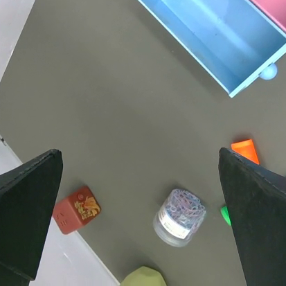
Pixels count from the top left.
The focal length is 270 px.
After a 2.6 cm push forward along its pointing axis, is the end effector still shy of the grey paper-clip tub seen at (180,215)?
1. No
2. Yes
2
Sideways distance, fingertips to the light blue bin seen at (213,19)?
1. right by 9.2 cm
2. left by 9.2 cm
1
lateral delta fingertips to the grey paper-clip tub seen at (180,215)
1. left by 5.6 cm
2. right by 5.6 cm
2
